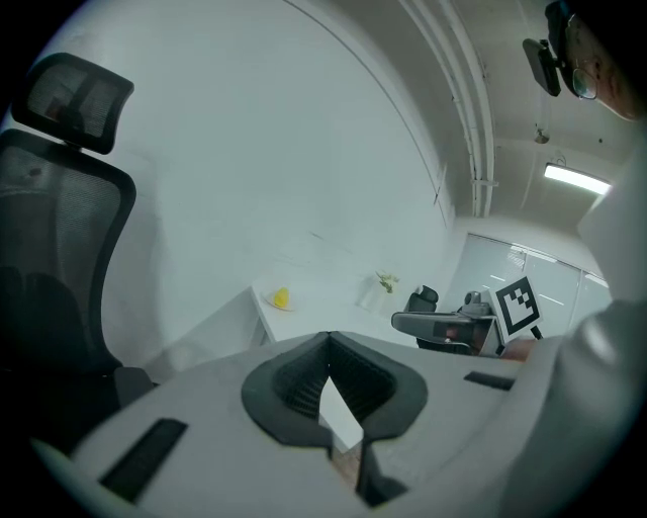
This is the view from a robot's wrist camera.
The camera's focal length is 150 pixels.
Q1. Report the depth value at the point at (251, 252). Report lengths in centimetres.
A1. 58.2 centimetres.

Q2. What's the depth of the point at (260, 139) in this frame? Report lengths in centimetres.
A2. I'd estimate 46.0 centimetres.

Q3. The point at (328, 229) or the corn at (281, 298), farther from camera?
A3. The point at (328, 229).

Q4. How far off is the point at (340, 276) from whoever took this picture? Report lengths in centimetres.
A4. Around 91.9 centimetres.

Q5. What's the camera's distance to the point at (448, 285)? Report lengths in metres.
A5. Somewhere near 2.272 metres.

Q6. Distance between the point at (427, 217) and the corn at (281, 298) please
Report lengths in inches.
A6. My estimate is 65.0 inches.

